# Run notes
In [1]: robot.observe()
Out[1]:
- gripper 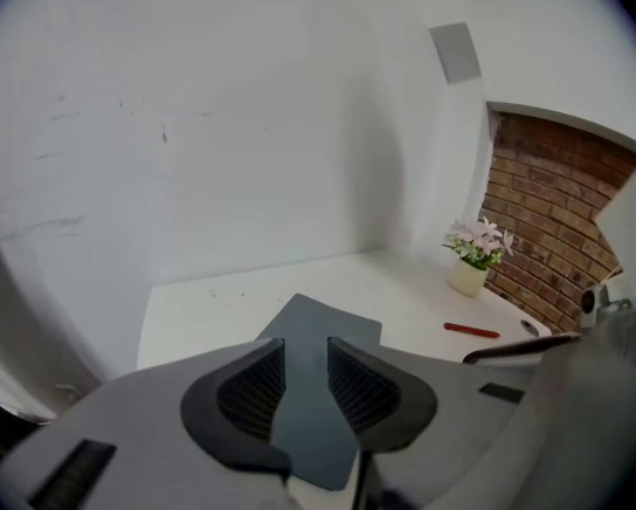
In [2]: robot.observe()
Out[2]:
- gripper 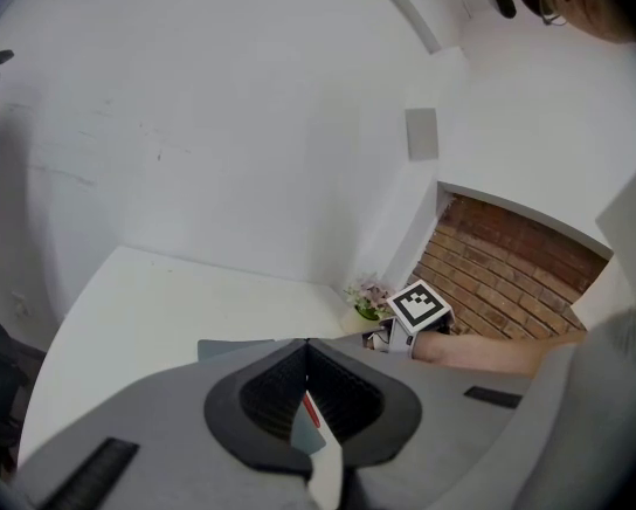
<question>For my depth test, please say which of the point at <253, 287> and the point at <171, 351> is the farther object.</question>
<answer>the point at <253, 287></answer>
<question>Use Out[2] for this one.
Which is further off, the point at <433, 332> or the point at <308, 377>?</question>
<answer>the point at <433, 332></answer>
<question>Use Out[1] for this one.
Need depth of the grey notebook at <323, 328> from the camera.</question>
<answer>25.4 cm</answer>
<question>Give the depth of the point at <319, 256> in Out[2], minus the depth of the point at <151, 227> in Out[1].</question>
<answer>50.6 cm</answer>
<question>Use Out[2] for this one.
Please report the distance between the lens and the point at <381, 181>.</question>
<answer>74.1 cm</answer>
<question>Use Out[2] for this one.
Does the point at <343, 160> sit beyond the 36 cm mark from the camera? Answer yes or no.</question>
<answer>yes</answer>
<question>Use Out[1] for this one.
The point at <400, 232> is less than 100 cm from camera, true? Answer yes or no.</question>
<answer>yes</answer>
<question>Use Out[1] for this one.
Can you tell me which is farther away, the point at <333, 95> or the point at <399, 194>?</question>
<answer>the point at <399, 194></answer>
